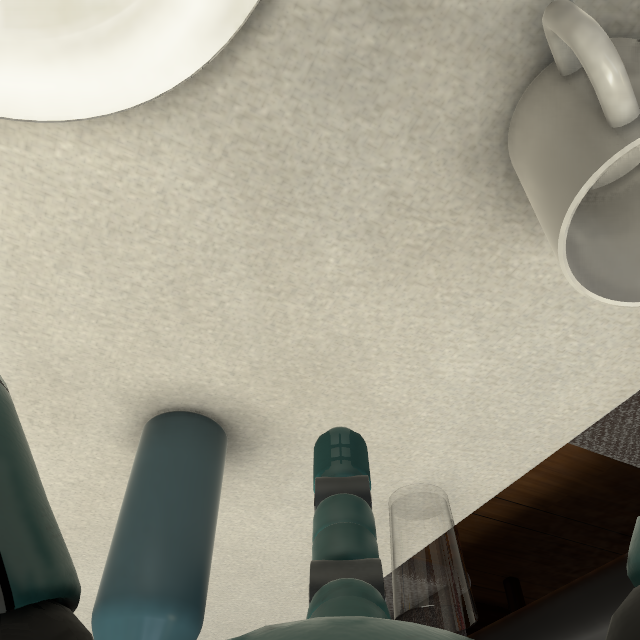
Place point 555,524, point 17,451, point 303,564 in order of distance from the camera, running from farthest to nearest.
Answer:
point 555,524 > point 303,564 > point 17,451

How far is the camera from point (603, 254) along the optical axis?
0.27m

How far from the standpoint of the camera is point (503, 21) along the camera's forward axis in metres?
0.26

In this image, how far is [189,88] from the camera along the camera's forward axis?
0.28 m

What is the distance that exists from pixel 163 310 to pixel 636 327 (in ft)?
1.06

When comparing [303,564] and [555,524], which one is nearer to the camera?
[303,564]

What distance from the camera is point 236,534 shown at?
58.4cm

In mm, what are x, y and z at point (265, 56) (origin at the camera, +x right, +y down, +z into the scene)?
(-26, -125, 265)

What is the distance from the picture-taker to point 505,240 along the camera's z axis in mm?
337

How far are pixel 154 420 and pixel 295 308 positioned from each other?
157 mm

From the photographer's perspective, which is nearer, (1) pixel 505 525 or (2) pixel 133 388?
(2) pixel 133 388

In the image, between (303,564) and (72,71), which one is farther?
(303,564)

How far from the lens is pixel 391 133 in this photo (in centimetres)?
29.1

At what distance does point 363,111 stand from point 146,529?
0.29 metres

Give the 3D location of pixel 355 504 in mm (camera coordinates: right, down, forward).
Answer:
(10, 52, 157)

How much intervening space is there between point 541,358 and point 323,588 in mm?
323

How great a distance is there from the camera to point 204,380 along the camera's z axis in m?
0.42

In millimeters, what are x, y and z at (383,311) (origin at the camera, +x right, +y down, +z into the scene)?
(43, -6, 375)

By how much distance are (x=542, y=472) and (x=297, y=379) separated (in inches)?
68.68

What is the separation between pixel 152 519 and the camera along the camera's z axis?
37.3cm

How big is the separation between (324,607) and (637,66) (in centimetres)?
23.4

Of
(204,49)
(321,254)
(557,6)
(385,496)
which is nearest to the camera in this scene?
(557,6)

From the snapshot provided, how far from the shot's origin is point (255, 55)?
26.5 cm
